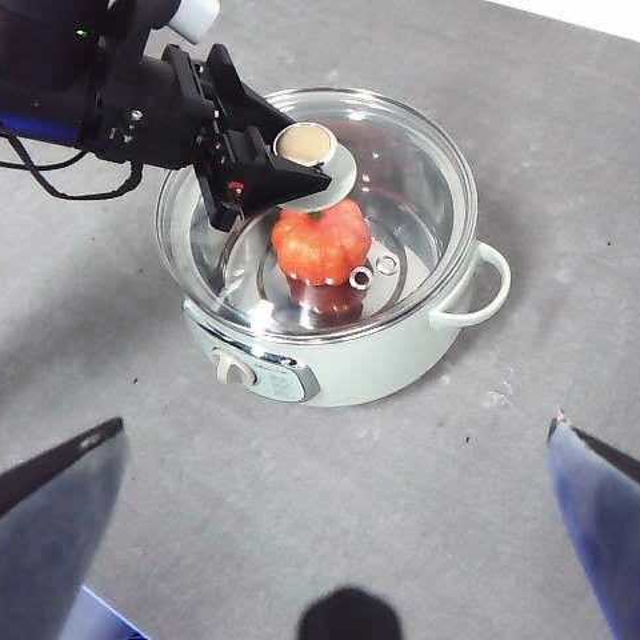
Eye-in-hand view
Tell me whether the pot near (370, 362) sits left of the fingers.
No.
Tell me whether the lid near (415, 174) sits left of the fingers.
No.
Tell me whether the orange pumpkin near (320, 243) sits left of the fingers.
Yes.
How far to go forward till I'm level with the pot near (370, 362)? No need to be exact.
Approx. 11 inches.
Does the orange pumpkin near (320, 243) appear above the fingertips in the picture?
Yes.
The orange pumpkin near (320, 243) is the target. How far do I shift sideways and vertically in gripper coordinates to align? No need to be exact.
1 inch left, 2 inches down.
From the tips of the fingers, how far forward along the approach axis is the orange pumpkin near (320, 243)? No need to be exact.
Approx. 14 inches.
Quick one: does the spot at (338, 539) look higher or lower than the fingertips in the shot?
In the shot, the spot at (338, 539) appears lower than the fingertips.
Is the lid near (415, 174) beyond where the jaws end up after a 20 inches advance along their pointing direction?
No.
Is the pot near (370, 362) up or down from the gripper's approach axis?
It's down in the gripper's frame.
